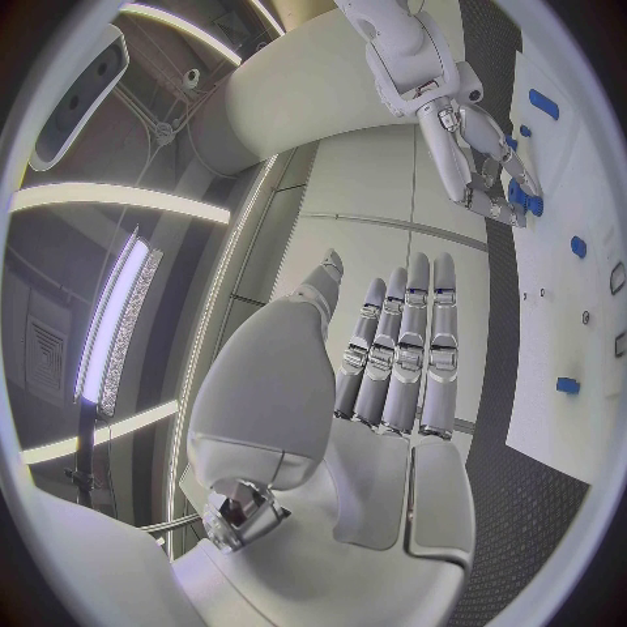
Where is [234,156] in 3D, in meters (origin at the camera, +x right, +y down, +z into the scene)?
(-0.828, -1.295, 1.402)

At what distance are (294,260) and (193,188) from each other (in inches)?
49.90

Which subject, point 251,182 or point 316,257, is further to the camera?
point 251,182

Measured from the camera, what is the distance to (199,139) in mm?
1112

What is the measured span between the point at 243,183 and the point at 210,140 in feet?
1.724

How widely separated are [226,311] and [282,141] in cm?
147.4

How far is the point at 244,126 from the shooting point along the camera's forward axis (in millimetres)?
1121

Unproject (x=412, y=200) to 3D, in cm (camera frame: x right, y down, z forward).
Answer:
(65.3, -63.2, 101.0)

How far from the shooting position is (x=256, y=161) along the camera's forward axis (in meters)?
1.515

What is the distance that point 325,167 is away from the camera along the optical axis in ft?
4.467

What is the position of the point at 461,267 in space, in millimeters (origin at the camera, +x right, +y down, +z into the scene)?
(879, -237, 843)

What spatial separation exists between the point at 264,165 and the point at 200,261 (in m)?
1.079

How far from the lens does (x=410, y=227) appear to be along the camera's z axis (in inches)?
39.18

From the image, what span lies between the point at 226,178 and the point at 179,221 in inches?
28.22

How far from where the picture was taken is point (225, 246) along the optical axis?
146.9 centimetres

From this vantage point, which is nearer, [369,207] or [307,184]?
[369,207]

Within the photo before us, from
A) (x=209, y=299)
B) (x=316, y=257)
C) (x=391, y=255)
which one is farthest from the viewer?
(x=209, y=299)

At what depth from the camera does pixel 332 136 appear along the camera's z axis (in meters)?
1.407

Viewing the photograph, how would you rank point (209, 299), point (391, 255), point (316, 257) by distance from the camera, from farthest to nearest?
point (209, 299) → point (316, 257) → point (391, 255)

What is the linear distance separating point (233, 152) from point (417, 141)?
1.685 m

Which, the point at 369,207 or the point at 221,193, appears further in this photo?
the point at 221,193

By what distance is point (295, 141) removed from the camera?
134.2 cm

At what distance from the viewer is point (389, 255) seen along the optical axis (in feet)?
3.354
